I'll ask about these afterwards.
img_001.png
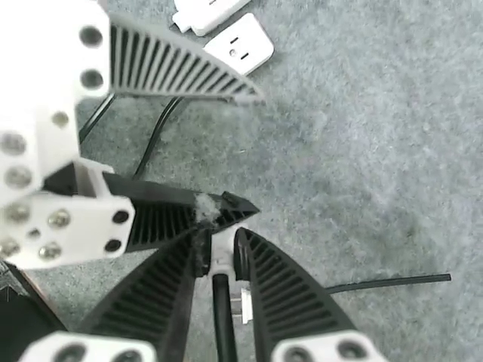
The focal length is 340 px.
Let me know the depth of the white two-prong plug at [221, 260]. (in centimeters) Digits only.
12.4

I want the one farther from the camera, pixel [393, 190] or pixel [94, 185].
pixel [393, 190]

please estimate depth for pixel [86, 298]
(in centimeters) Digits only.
25.1

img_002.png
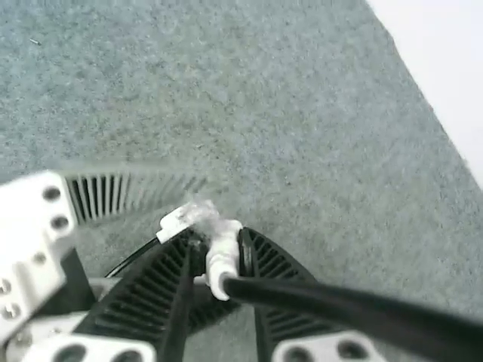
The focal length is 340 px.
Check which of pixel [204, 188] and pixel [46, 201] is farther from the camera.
pixel [204, 188]

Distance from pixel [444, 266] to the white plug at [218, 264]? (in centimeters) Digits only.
33.4

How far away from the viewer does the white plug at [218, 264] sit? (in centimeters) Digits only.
11.3

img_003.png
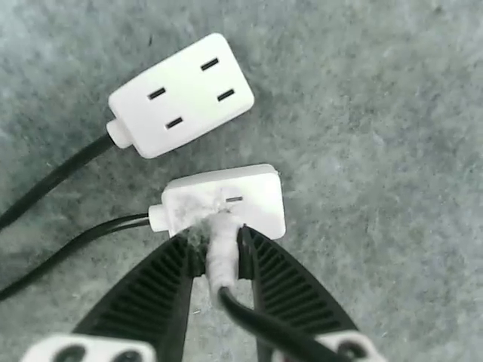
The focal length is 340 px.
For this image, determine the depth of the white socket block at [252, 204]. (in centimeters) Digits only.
14.6

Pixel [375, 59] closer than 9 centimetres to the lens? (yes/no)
no

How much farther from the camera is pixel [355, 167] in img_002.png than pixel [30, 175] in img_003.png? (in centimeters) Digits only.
21.3

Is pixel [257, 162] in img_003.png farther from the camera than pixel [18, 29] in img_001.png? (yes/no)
yes

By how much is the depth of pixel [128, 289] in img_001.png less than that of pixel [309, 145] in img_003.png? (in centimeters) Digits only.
6.0

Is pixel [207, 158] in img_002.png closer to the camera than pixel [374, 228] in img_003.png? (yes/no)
no

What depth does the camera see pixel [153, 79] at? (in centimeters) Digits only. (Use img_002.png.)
34.0

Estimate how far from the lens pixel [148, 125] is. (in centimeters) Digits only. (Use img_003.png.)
12.9

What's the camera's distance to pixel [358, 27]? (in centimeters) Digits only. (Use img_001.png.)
24.6

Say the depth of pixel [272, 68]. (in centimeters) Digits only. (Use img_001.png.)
24.7

